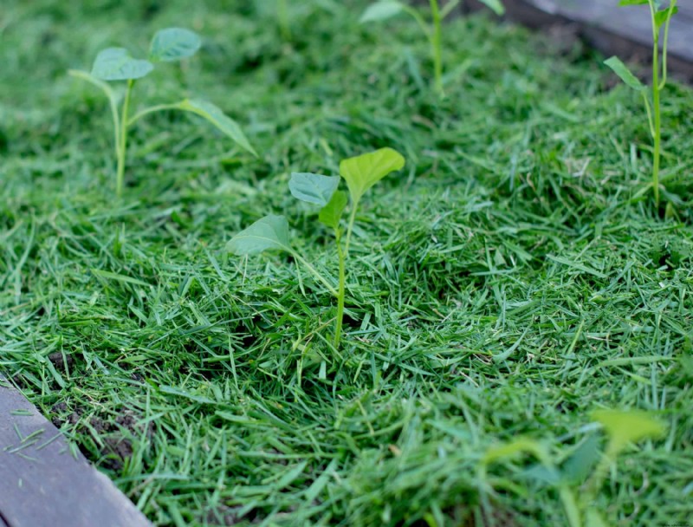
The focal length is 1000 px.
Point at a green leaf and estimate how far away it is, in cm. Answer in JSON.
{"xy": [217, 120], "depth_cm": 84.8}
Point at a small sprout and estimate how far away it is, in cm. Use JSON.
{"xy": [326, 216], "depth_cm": 68.7}
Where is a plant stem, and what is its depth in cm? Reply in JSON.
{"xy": [656, 111], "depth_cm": 78.0}
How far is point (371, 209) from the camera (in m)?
0.862
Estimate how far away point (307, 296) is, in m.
0.765
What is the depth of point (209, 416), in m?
0.704
